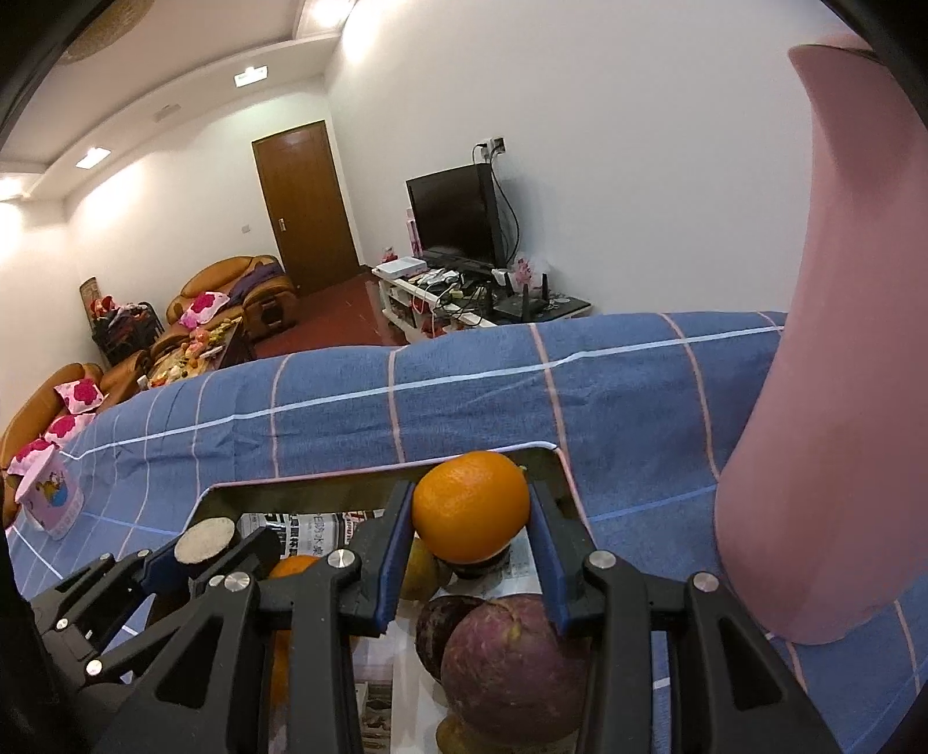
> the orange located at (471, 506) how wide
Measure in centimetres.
Somewhere near 3.4 cm.
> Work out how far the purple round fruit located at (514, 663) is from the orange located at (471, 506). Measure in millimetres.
I'd say 47 mm.
